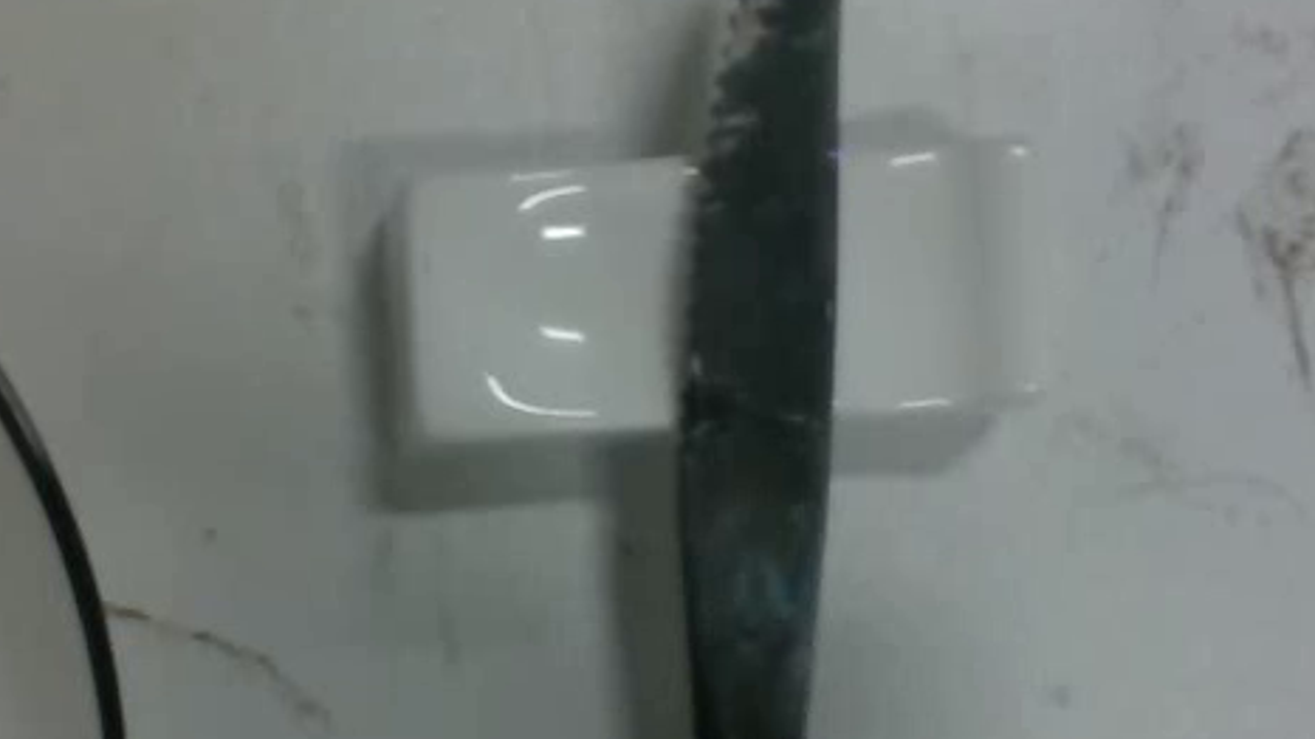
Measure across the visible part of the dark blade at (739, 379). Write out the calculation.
Real size ~ 1.7 cm
Edge pixels: (678, 377), (833, 383)
Apparent size = sqrt((833 - 678)**2 + (383 - 377)**2) = 155 px
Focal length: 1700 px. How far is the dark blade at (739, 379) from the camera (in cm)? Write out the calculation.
Distance = focal length * real size / apparent size = 1700 * 1.7 / 155 = 18.6 cm
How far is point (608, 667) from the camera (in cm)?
20.6
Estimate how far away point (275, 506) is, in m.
0.203
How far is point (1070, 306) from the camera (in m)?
0.208
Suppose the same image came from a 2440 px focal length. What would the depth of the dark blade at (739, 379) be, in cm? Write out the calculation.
Distance = focal length * real size / apparent size = 2440 * 1.7 / 155 = 26.8 cm
